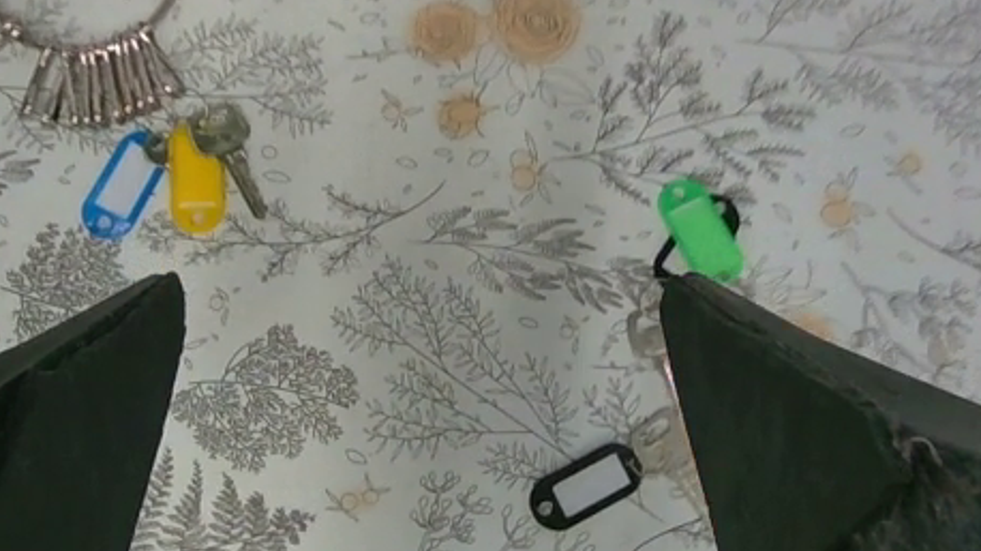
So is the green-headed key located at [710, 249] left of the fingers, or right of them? That's right.
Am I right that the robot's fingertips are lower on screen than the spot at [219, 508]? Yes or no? No.
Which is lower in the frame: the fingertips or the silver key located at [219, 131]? The fingertips are lower in the frame.
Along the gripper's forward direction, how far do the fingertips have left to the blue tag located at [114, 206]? About 13.7 cm along the axis.
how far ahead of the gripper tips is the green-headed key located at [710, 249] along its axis About 12.5 cm.
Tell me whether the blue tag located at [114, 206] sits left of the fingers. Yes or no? yes
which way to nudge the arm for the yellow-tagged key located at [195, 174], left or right The yellow-tagged key located at [195, 174]? left.
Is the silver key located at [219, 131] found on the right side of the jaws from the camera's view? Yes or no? no
